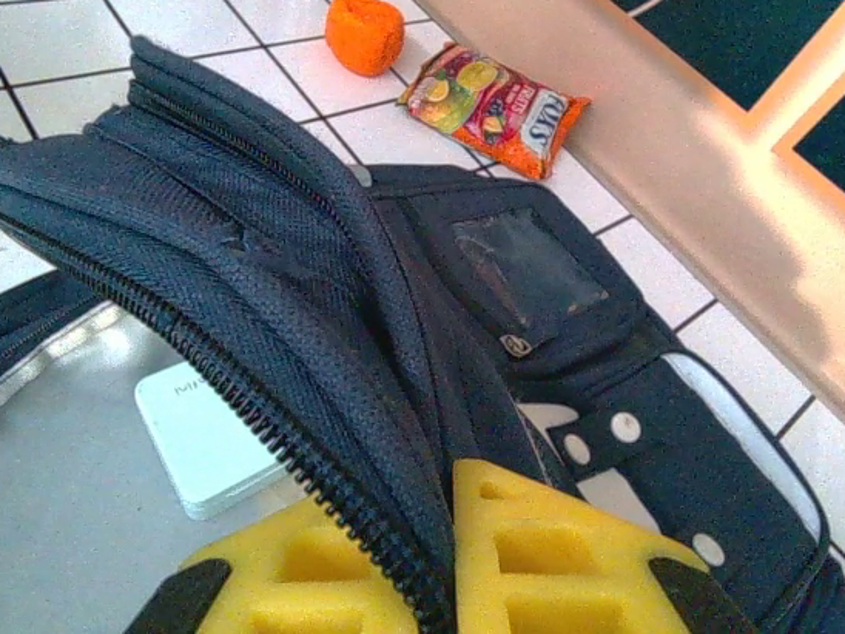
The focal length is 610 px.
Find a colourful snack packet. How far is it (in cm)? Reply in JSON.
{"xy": [467, 94], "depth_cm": 52.0}
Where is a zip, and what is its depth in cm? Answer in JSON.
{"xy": [395, 553], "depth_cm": 6.3}
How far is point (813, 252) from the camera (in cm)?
46.8
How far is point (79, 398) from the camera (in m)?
0.28
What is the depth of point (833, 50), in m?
0.42
